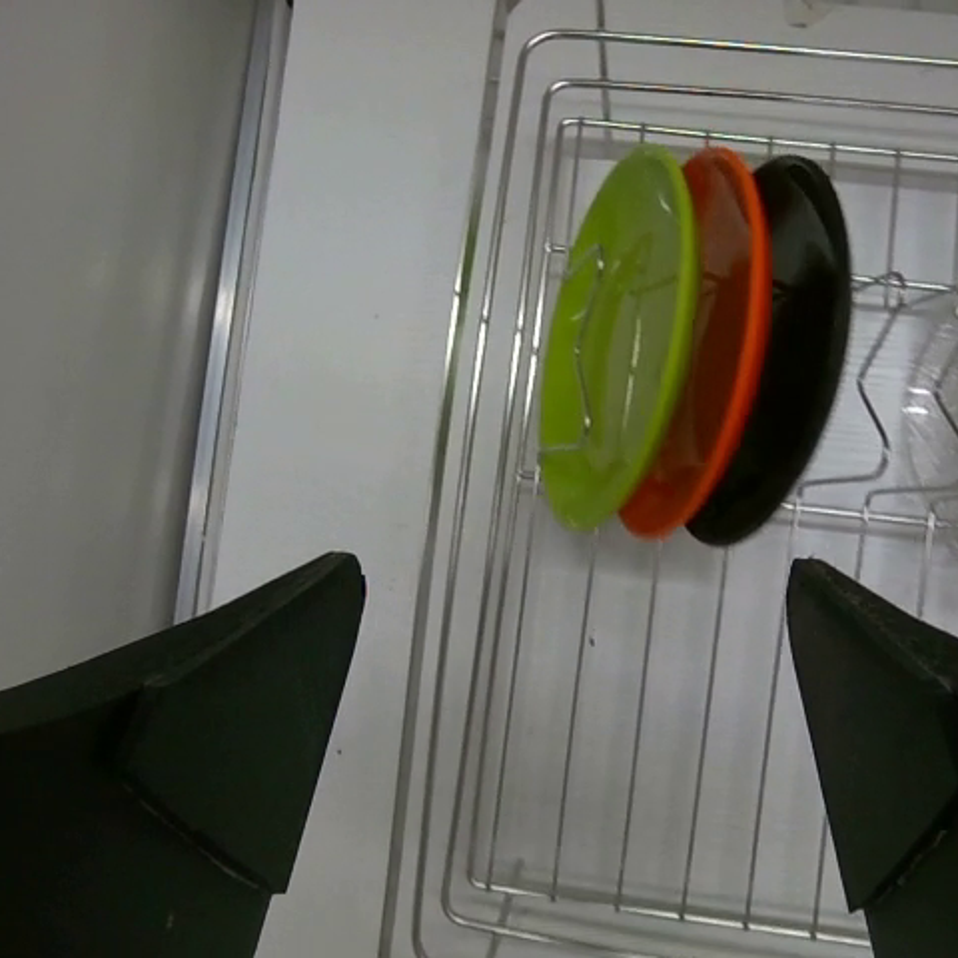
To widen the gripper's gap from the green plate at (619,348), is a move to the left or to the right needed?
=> left
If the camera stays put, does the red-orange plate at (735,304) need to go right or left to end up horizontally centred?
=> left
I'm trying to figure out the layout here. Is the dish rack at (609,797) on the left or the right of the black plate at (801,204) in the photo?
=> left
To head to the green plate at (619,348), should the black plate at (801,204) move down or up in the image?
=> down
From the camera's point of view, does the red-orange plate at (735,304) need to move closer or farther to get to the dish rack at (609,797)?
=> farther
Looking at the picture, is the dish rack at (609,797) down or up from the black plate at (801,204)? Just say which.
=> down
